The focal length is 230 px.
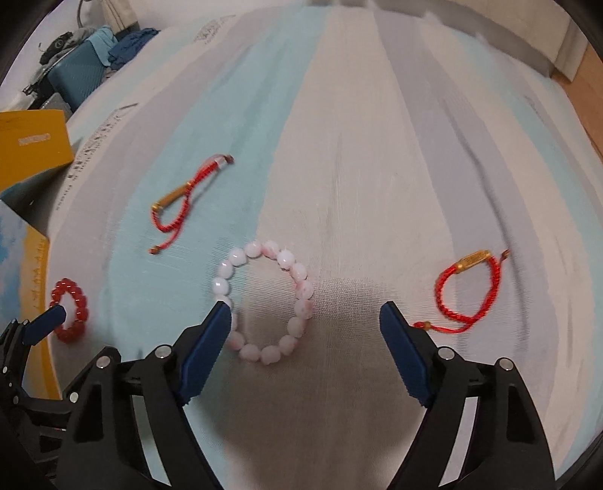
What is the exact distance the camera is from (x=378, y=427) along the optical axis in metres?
0.108

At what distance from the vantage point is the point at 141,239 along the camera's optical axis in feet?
0.539

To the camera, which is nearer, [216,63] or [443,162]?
[443,162]

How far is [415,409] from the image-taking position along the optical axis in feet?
0.365

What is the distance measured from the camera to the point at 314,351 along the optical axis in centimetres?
13.0

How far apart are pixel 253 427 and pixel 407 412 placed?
9.8 cm

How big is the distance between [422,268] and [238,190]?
0.505 ft

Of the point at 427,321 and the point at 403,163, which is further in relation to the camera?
the point at 403,163

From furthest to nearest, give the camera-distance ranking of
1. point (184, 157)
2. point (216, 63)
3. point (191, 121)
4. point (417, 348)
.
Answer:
point (216, 63)
point (191, 121)
point (184, 157)
point (417, 348)

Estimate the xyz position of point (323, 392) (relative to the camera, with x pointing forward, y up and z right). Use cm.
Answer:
(12.0, -8.8, 0.9)

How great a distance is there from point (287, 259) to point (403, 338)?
0.293ft

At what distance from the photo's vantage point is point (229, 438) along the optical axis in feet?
0.347

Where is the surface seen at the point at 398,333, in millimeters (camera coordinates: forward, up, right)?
(89, -37, 39)

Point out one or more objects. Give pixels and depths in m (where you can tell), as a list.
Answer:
- gold tube [172, 197]: 0.175 m
- pink bead bracelet [264, 307]

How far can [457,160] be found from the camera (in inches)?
7.92

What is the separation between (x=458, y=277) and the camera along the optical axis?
14.6 cm

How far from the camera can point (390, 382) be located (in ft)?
0.394

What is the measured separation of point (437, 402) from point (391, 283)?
0.339 feet
